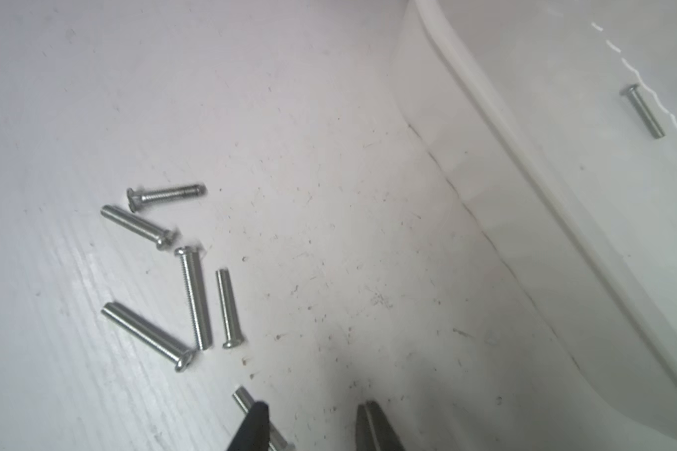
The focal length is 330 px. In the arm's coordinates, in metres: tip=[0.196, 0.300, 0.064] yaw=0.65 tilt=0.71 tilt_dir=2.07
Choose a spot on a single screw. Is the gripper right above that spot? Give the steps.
Single screw: at (278, 444)
Where the gripper would land: (296, 380)
Error right in the picture ≈ -0.008 m
Error up in the picture ≈ -0.023 m
Picture right, in the arm's axes = (cos(yaw), sin(yaw)) = (cos(0.65), sin(0.65)) = (0.796, 0.605)
Picture up, in the arm's axes = (-sin(yaw), cos(yaw)) = (-0.605, 0.796)
Move = error right * picture right + error up * picture up = -0.008 * (0.796, 0.605) + (-0.023) * (-0.605, 0.796) = (0.008, -0.023) m
Target = tip + move = (0.196, 0.300) + (0.008, -0.023) = (0.204, 0.277) m
Distance to move = sqrt(0.008^2 + (-0.023)^2) = 0.024 m
Lined up (within 0.02 m)? 0.024 >= 0.02, so no
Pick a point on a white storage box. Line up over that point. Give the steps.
White storage box: at (477, 87)
Where the gripper would land: (296, 380)
Error right in the picture ≈ 0.053 m
Error up in the picture ≈ 0.096 m
Picture right, in the arm's axes = (cos(yaw), sin(yaw)) = (cos(0.65), sin(0.65)) = (0.796, 0.605)
Picture up, in the arm's axes = (-sin(yaw), cos(yaw)) = (-0.605, 0.796)
Move = error right * picture right + error up * picture up = 0.053 * (0.796, 0.605) + 0.096 * (-0.605, 0.796) = (-0.016, 0.108) m
Target = tip + move = (0.196, 0.300) + (-0.016, 0.108) = (0.180, 0.408) m
Distance to move = sqrt((-0.016)^2 + 0.108^2) = 0.109 m
Lined up before moving (within 0.02 m)? 0.109 >= 0.02, so no
